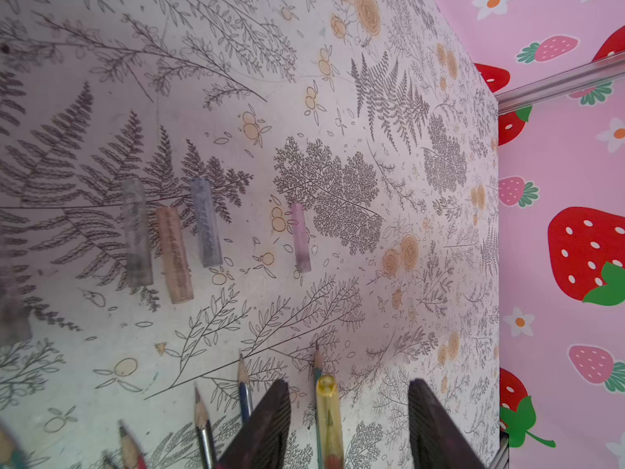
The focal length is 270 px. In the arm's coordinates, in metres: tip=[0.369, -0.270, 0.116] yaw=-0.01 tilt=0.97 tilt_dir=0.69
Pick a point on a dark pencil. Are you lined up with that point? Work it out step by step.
Dark pencil: at (200, 410)
Going straight down, the gripper lands at: (226, 336)
Gap right in the picture ≈ -0.014 m
Gap up in the picture ≈ -0.033 m
Picture right, in the arm's axes = (cos(yaw), sin(yaw)) = (cos(-0.01), sin(-0.01)) = (1.000, -0.010)
Picture up, in the arm's axes = (-sin(yaw), cos(yaw)) = (0.010, 1.000)
Move = gap right · picture right + gap up · picture up = -0.014 · (1.000, -0.010) + (-0.033) · (0.010, 1.000) = (-0.014, -0.033) m
Goal = tip + move = (0.369, -0.270) + (-0.014, -0.033) = (0.355, -0.303) m
Distance to move = √((-0.014)² + (-0.033)²) = 0.036 m
Lined up (within 0.02 m)? 0.036 ≥ 0.02, so no
